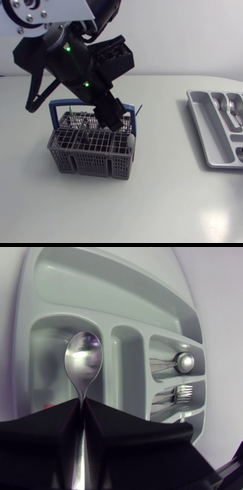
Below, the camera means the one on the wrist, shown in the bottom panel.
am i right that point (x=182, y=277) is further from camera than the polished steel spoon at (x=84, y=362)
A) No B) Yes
B)
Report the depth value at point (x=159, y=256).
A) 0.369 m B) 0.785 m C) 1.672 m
A)
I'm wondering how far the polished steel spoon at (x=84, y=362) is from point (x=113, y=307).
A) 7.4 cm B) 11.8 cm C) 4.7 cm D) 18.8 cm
B)
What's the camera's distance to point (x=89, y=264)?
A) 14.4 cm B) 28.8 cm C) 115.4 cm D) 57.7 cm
A)
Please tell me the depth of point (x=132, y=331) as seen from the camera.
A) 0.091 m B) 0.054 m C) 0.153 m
C)
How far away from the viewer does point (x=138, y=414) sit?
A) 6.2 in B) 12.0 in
A)
